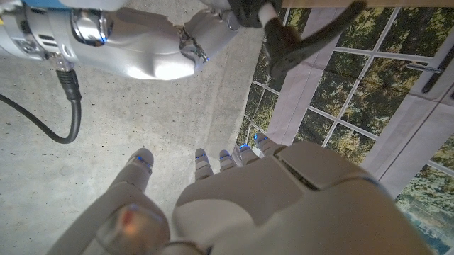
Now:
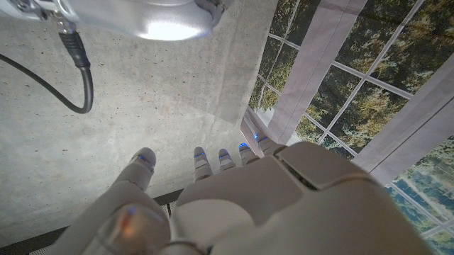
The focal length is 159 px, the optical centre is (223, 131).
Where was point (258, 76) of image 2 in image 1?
[244, 116]
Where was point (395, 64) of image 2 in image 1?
[359, 110]
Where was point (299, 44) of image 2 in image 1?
[278, 90]
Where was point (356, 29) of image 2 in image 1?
[324, 80]
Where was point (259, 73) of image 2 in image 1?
[246, 113]
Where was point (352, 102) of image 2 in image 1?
[329, 142]
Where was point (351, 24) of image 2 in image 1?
[319, 76]
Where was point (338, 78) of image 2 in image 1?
[315, 120]
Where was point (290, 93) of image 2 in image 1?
[274, 133]
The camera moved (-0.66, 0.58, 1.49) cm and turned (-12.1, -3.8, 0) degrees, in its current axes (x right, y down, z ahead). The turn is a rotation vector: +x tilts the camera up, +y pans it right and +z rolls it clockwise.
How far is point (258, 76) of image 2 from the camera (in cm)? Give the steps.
Same point in image 1: (244, 116)
Lens distortion: small
Without the rotation = (244, 116) rotated by (12.1, 3.8, 0) degrees = (256, 81)
Shift in y = 81 - 76 = 5 px, too small to triangulate
Estimated depth ≈ 92.1 cm
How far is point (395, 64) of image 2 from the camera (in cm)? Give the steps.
Same point in image 1: (359, 110)
Lens distortion: small, but non-square pixels can throw off triangulation
Estimated depth ≈ 42.1 cm
